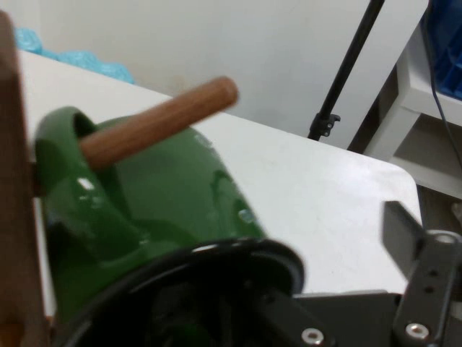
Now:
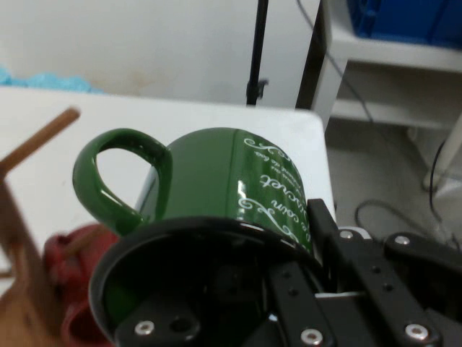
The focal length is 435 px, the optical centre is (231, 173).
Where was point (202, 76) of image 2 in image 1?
[251, 97]
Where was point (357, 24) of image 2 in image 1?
[441, 76]
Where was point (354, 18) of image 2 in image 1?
[437, 69]
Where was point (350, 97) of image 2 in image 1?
[406, 155]
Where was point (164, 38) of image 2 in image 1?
[222, 46]
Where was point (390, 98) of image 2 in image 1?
[450, 166]
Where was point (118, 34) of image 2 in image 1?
[172, 30]
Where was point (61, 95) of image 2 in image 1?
[102, 79]
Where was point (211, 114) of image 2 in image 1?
[281, 141]
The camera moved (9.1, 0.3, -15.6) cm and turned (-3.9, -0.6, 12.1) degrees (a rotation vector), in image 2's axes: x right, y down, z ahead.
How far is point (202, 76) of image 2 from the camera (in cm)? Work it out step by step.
Match in image 1: (251, 97)
Lens distortion: small
With the camera's turn undone = (251, 97) rotated by (3.9, 0.6, -12.1) degrees = (236, 63)
Shift in x = 236 - 202 = 34 px
Pixels from centre = 236 - 231 = 5 px
Depth = (focal length × move right - pixels from centre × move ahead) / shift = (435 × 9.1 - 5 × (-15.6)) / 34 = (3958.5 - (-78)) / 34 = 4036.5 / 34 = 118.7 cm
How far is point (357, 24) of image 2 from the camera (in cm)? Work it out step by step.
Match in image 1: (441, 76)
Lens distortion: small
With the camera's turn undone = (441, 76) rotated by (3.9, 0.6, -12.1) degrees = (422, 0)
Shift in x = 422 - 357 = 65 px
Pixels from centre = 422 - 231 = 191 px
Depth = (focal length × move right - pixels from centre × move ahead) / shift = (435 × 9.1 - 191 × (-15.6)) / 65 = (3958.5 - (-2979.6)) / 65 = 6938.1 / 65 = 106.7 cm
